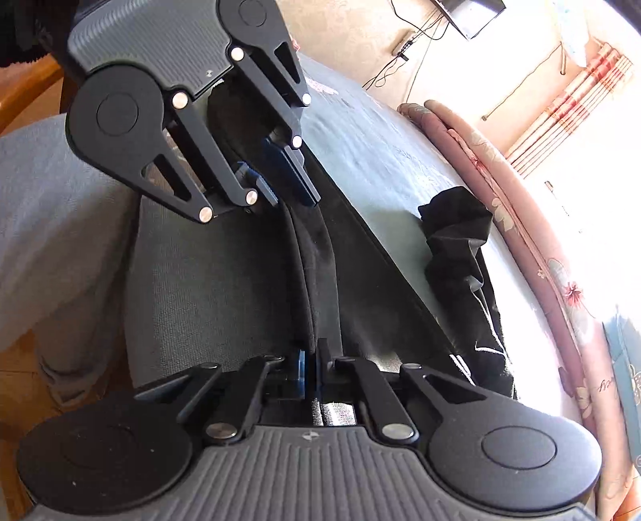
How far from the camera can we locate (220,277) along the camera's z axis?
7.58 inches

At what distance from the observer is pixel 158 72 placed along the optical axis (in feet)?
0.297

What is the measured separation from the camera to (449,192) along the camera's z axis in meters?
0.400

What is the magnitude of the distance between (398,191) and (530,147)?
239.1 cm

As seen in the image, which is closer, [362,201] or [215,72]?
[215,72]

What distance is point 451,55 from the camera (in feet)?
4.564

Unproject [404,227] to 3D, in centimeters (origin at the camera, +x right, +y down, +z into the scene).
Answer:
(12.7, -6.6, 38.9)

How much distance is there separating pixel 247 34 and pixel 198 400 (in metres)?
0.157

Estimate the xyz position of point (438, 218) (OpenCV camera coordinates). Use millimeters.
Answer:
(188, -84, 404)

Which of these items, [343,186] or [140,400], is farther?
[343,186]

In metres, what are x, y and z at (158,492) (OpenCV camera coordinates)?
(-0.025, 0.036, 0.035)

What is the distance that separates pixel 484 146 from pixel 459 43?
1.064 metres

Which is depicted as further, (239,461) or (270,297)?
(270,297)

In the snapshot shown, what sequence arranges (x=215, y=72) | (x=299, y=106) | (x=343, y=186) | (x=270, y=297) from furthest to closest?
1. (x=343, y=186)
2. (x=270, y=297)
3. (x=299, y=106)
4. (x=215, y=72)

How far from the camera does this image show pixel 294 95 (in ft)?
0.474

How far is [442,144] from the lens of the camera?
106.1 centimetres

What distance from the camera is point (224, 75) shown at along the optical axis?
0.123 metres

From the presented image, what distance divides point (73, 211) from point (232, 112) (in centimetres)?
13.5

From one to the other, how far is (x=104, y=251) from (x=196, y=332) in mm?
116

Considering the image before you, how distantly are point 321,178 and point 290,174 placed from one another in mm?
167

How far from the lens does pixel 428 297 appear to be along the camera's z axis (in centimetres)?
31.7

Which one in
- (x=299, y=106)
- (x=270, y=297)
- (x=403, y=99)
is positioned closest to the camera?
(x=299, y=106)

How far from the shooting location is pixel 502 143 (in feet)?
6.732
